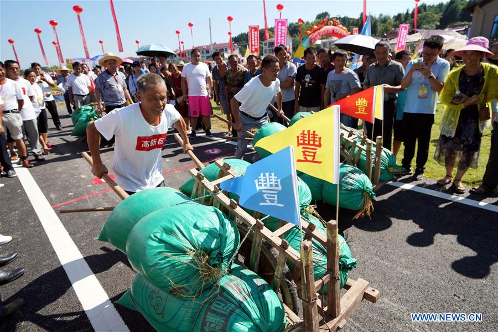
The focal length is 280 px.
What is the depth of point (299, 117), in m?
4.86
